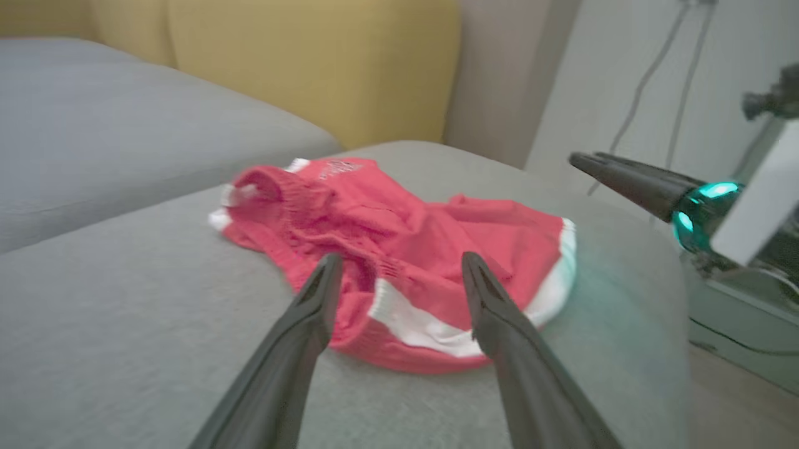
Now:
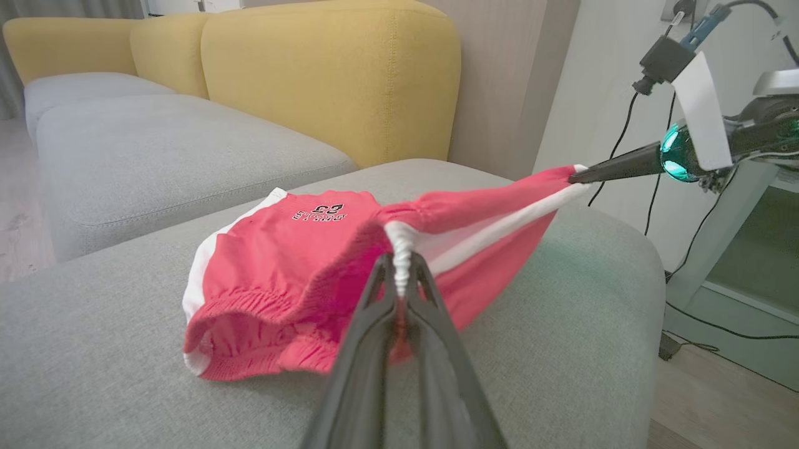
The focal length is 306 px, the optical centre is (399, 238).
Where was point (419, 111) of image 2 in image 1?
[413, 87]
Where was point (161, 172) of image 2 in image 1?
[110, 150]
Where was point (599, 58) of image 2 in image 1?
[605, 38]
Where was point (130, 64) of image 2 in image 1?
[92, 29]
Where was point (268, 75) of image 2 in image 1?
[243, 42]
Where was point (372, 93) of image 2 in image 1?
[360, 64]
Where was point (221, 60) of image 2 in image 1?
[190, 24]
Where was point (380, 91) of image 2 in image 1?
[369, 63]
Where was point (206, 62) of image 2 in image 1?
[174, 28]
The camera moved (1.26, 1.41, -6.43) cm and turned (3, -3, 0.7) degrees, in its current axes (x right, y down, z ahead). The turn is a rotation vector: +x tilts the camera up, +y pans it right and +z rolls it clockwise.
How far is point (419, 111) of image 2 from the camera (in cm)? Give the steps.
Same point in image 1: (413, 87)
Lens distortion: small
With the camera's turn undone = (413, 87) rotated by (-3, 3, -0.7) degrees = (427, 106)
Disparity in x = 427 - 419 = 8 px, too small to triangulate
Depth ~ 76.9 cm
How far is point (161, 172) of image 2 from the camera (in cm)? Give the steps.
Same point in image 1: (110, 150)
Lens distortion: too large to triangulate
Depth ~ 52.5 cm
